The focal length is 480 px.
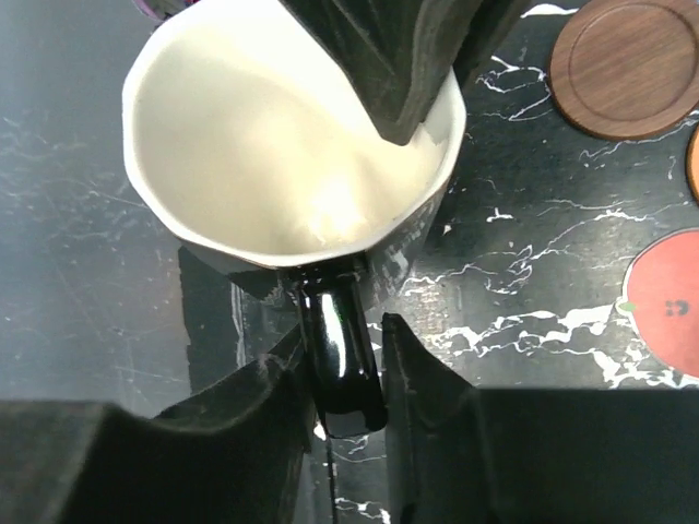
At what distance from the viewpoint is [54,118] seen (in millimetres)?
454

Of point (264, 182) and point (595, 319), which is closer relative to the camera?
point (264, 182)

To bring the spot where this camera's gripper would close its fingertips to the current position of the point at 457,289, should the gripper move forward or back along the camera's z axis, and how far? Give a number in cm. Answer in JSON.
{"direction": "forward", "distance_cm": 16.6}

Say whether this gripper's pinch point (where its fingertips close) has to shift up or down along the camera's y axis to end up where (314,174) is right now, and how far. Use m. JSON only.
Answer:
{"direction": "up", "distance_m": 0.048}

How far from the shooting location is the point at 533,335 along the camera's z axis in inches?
11.69

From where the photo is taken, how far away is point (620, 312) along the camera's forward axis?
27.7cm

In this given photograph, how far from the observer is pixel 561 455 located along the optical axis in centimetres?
3.1

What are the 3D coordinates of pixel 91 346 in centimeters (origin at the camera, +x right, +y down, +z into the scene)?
(-23.3, 7.7, 43.8)

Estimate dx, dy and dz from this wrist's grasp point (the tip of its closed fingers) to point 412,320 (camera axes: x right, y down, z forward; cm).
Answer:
(4.4, 2.1, 17.8)

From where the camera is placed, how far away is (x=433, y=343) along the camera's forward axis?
1.056 ft

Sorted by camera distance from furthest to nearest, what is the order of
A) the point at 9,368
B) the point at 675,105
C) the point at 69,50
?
the point at 9,368
the point at 69,50
the point at 675,105

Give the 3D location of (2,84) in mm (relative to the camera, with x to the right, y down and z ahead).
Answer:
(-340, -174, 481)

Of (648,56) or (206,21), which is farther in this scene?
(648,56)

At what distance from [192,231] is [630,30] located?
0.286 metres

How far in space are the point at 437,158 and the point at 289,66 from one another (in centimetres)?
5.4

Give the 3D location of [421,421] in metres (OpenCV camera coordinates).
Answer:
(0.010, 0.022, 0.063)

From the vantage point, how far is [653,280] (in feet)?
0.884

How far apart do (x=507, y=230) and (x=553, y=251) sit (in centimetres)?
3.1

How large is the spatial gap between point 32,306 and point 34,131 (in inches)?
6.57

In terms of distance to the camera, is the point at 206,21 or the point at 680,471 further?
the point at 206,21

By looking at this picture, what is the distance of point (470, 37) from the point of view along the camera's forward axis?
0.356 feet

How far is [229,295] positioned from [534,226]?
0.234 meters

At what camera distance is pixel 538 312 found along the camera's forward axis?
0.970 ft

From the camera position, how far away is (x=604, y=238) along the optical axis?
281mm

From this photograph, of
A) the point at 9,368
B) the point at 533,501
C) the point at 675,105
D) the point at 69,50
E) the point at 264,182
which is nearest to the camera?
the point at 533,501

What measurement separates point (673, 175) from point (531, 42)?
12.0cm

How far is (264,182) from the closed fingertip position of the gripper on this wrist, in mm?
51
